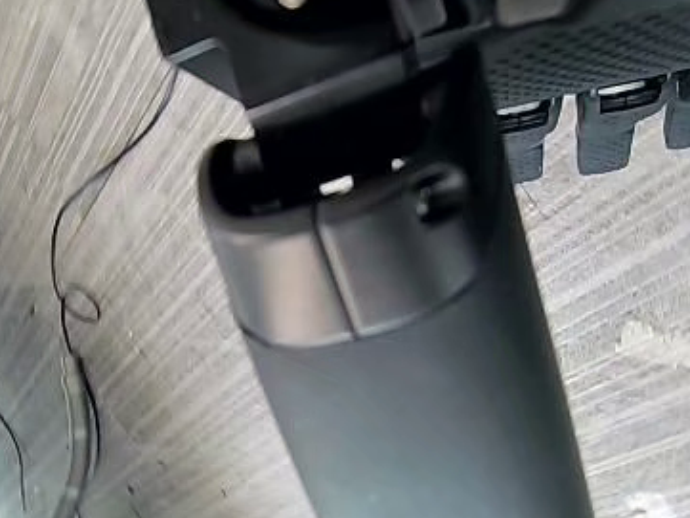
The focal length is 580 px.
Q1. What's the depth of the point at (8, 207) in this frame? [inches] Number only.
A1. 36.4

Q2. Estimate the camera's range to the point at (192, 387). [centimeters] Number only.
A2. 87.3

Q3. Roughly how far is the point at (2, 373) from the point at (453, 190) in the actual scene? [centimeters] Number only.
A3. 117.1

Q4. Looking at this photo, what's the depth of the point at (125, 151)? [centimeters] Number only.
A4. 82.0

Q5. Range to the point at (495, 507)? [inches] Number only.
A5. 2.2

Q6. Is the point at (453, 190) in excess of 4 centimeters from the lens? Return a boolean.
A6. True

